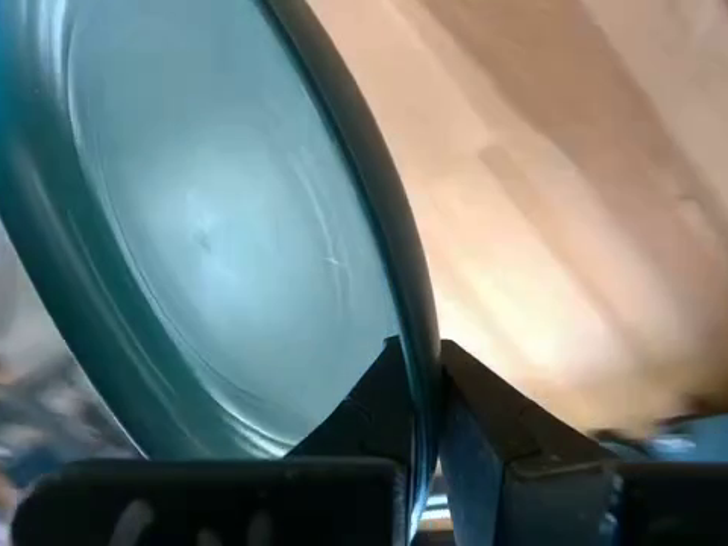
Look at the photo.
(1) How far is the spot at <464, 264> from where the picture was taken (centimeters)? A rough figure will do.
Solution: I'd estimate 26 cm.
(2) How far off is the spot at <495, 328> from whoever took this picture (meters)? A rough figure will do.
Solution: 0.27 m.
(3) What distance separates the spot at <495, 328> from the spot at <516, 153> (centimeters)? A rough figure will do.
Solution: It comes to 10 cm.
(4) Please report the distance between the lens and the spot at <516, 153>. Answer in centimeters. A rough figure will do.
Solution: Maybe 22 cm.
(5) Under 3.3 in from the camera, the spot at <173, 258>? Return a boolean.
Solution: False
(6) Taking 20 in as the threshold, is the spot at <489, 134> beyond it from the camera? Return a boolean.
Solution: False
